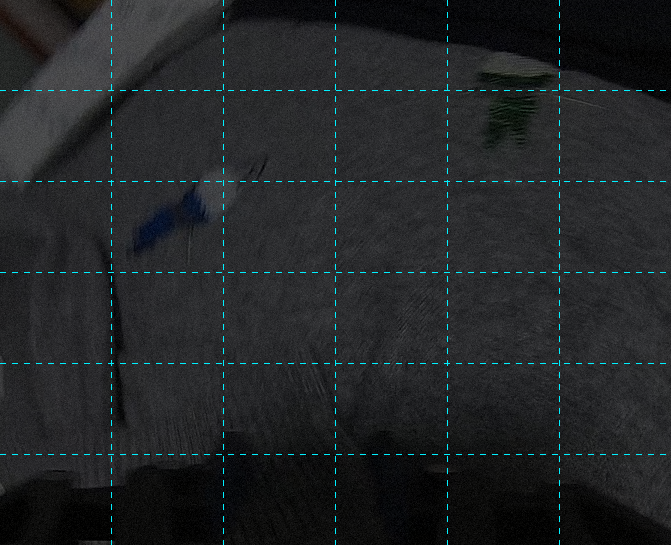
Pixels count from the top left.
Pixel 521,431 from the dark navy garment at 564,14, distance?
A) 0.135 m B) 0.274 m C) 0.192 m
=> C
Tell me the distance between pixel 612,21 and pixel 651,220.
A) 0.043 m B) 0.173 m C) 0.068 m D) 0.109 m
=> D
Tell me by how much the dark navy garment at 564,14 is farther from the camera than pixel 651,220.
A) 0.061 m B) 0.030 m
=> A
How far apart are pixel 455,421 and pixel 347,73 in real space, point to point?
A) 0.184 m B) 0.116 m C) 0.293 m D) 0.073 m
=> A
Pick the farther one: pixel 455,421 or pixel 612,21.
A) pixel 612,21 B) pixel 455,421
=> A
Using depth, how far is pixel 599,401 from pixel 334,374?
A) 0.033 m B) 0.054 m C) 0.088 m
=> C
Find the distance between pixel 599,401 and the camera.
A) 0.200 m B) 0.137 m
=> B
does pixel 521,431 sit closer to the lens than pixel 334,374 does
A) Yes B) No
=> A
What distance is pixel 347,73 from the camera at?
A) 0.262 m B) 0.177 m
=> A
